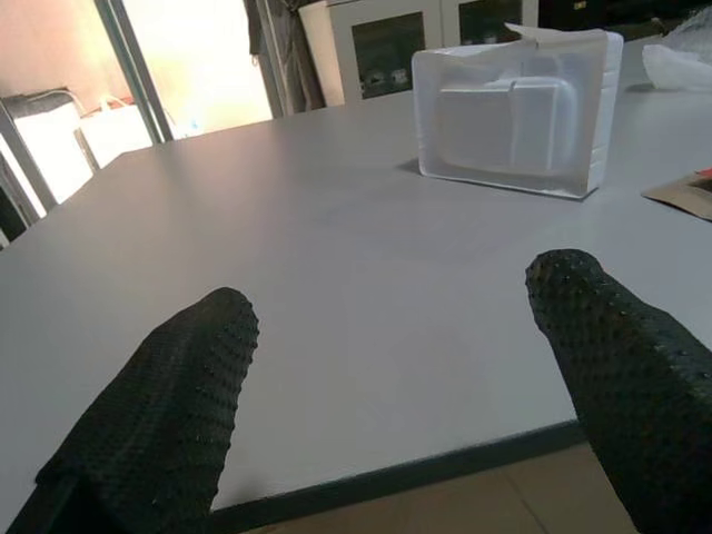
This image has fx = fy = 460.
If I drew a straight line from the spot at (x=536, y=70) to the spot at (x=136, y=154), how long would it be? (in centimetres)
It comes to 65.9 centimetres.
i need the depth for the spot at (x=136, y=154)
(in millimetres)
Maybe 738 millimetres.
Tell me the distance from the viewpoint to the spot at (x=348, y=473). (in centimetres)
Roughly 15.8 centimetres from the viewpoint.
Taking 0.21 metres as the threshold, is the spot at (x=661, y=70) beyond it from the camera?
yes
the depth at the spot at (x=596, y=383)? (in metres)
Its depth is about 0.076 metres.
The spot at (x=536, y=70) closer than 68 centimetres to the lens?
yes
